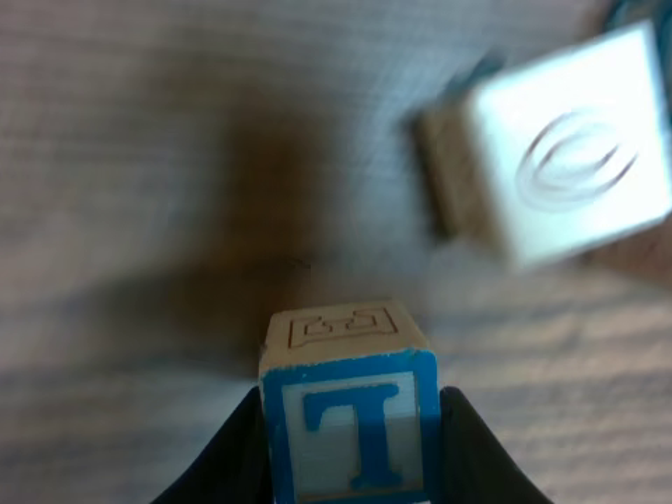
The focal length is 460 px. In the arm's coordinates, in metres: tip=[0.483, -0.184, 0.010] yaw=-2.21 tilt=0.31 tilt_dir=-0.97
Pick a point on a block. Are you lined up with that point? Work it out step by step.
Block: at (349, 363)
Spot straight below the gripper: (343, 413)
Offset right in the picture ≈ -0.002 m
Offset up in the picture ≈ 0.019 m
Picture right, in the arm's axes = (cos(yaw), sin(yaw)) = (cos(-2.21), sin(-2.21)) = (-0.597, -0.803)
Picture up, in the arm's axes = (-sin(yaw), cos(yaw)) = (0.803, -0.597)
Move = offset right · picture right + offset up · picture up = -0.002 · (-0.597, -0.803) + 0.019 · (0.803, -0.597) = (0.016, -0.010) m
New position = tip + move = (0.483, -0.184) + (0.016, -0.010) = (0.499, -0.194) m
Length of the move = √(0.016² + (-0.010)²) = 0.019 m
Lined up (within 0.02 m)? 0.019 < 0.02, so yes
